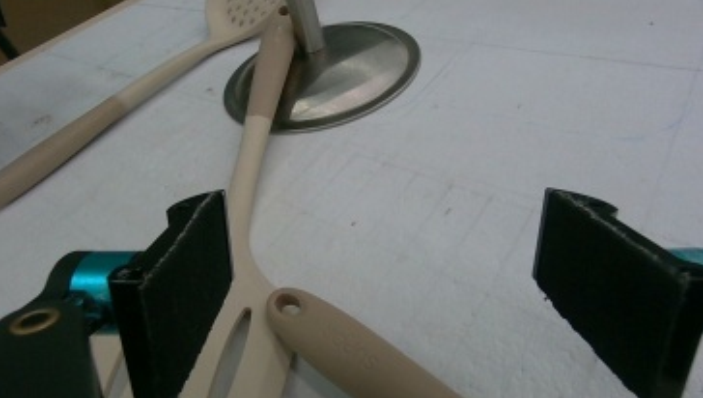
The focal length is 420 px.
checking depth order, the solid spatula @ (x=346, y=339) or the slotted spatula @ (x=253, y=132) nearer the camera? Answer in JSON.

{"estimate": "solid spatula"}

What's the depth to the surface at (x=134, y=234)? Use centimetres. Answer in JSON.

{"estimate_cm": 22.8}

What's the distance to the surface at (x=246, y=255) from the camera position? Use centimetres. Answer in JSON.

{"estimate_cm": 19.8}

